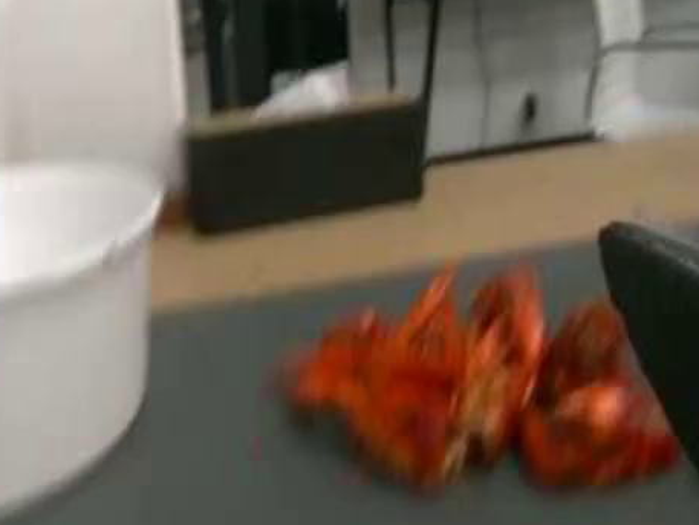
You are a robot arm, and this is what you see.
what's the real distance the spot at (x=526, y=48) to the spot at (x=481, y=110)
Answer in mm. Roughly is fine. About 244 millimetres apart.
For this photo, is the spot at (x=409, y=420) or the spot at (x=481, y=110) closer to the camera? The spot at (x=409, y=420) is nearer the lens.
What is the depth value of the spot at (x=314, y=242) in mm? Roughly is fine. The spot at (x=314, y=242) sits about 651 millimetres away.
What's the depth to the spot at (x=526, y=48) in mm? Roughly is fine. Roughly 2972 millimetres.
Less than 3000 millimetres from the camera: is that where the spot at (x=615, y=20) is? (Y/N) Y
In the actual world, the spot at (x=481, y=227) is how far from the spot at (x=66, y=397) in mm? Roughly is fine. The distance is about 409 millimetres.
